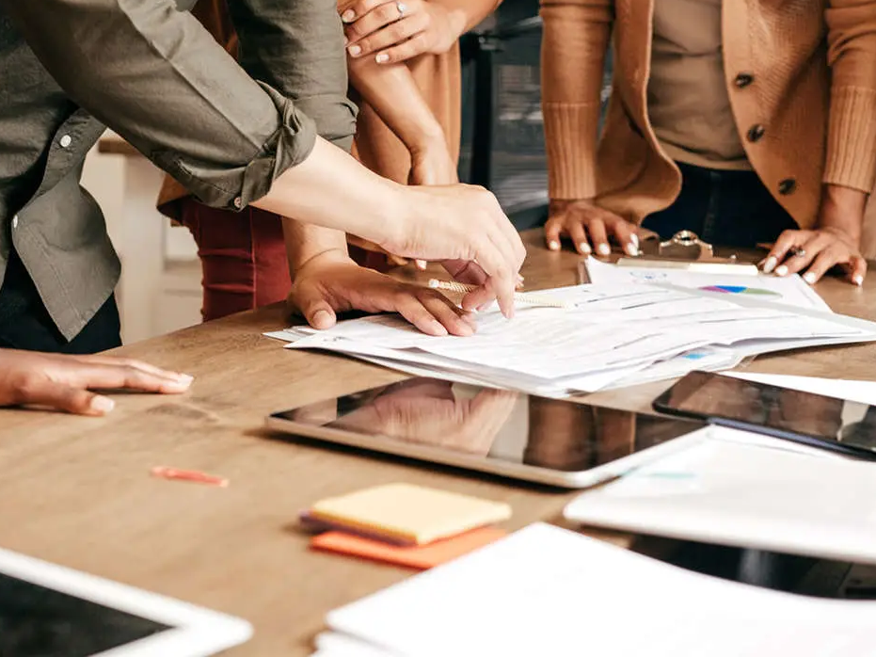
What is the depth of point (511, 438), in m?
0.772
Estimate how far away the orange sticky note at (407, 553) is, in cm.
58.8
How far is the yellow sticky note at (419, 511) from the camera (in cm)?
60.9
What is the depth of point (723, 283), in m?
1.459
